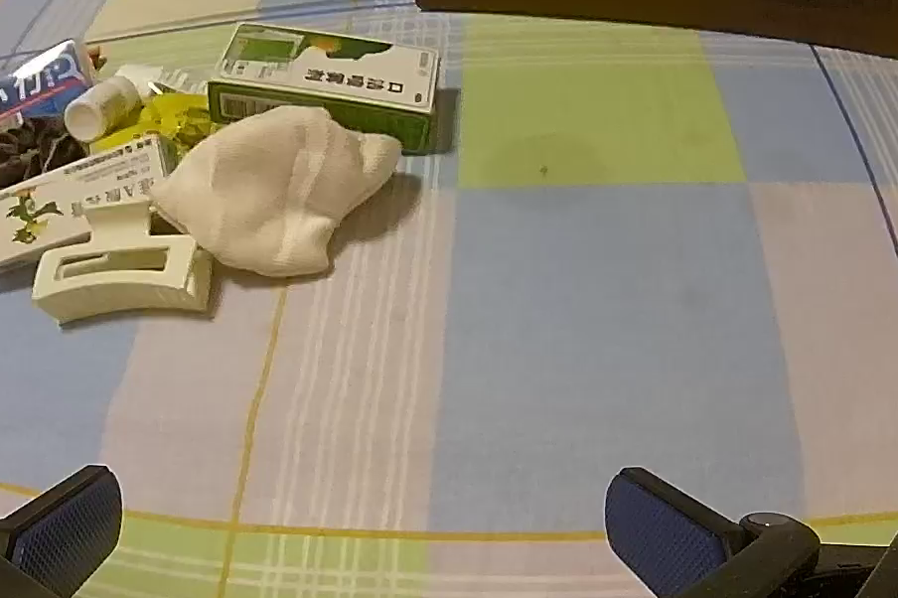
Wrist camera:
Q: Tap the white sock seen at (282, 187) on its left side, camera view. Does the white sock seen at (282, 187) end up farther or closer, relative to the small white bottle seen at (104, 106)?
A: farther
Q: If the aim is to nudge the white sock seen at (282, 187) so it ends up nearer the blue pack, should the gripper contact the white sock seen at (282, 187) on its right or left side from the camera's perspective?
A: right
Q: Pulling the dark scrunchie toward the side edge of the photo it's closest to: right or left?
A: left
Q: Of the two upright gridlines in a rule-of-thirds overlay, which one, right or left, is more distant from the blue pack?
A: right
Q: Say the dark scrunchie is blown rightward. Does it drift toward the edge or the middle of the image?
A: the middle
Q: If the robot kept only the right half of the image, would the small white bottle seen at (104, 106) still be visible?
A: no
